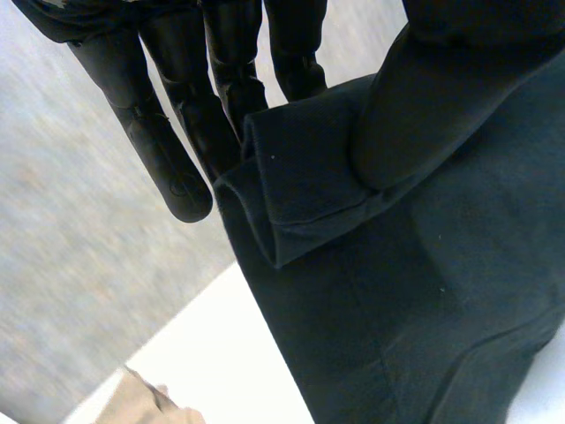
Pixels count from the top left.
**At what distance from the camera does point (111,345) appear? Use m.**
0.716 m

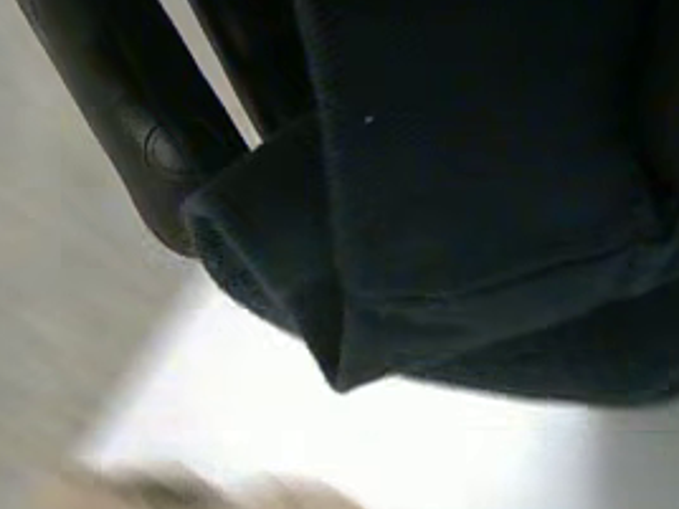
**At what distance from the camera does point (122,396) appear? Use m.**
0.661 m

